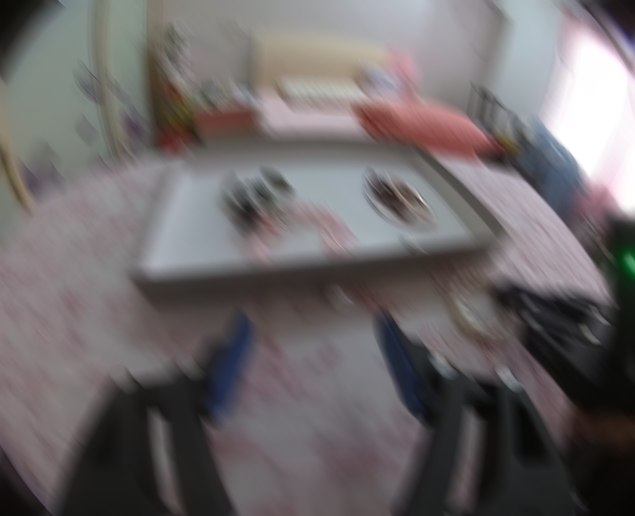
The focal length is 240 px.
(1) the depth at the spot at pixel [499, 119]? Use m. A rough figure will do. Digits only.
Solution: 1.81
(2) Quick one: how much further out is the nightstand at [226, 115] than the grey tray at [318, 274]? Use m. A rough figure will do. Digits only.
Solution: 1.36
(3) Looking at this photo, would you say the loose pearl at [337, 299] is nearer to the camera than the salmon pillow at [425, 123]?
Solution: Yes.
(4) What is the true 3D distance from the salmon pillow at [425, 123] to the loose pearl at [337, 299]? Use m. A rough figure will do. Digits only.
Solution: 1.21
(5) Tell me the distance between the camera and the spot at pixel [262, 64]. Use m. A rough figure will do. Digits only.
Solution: 1.48
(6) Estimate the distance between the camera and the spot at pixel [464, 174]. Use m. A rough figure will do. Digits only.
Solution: 0.35
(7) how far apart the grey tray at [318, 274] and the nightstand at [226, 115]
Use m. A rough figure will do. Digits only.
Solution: 1.86
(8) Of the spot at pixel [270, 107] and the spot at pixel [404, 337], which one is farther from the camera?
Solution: spot at pixel [270, 107]
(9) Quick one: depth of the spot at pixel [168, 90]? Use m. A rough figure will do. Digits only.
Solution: 1.31
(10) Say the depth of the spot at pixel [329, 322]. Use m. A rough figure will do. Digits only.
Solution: 0.16
